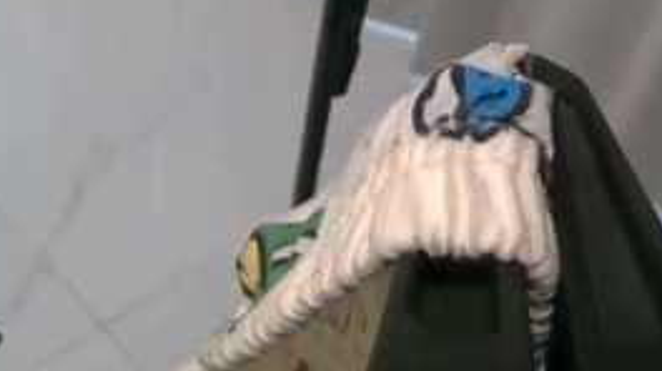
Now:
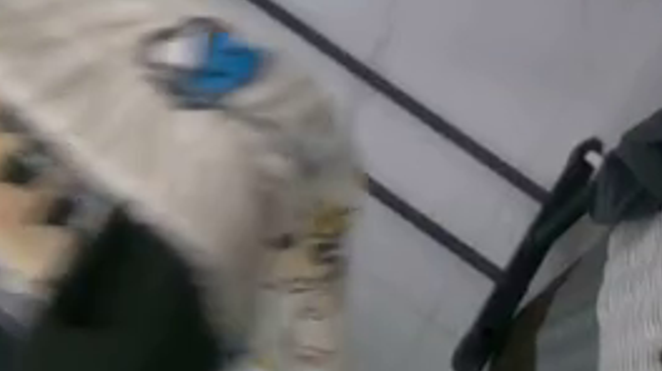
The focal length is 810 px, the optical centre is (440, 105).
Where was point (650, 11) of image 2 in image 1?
out of view
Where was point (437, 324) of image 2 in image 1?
out of view
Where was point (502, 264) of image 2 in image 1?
out of view
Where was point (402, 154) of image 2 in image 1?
out of view
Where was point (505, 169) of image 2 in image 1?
out of view
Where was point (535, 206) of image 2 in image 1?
out of view
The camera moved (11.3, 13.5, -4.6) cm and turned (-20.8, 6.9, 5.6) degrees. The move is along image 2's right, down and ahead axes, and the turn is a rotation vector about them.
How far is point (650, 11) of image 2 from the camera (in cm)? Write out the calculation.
Same point in image 1: out of view, so can't triangulate
Depth by eye: about 142.6 cm
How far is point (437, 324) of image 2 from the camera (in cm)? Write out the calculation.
Same point in image 1: out of view, so can't triangulate
Depth by eye: about 105.1 cm
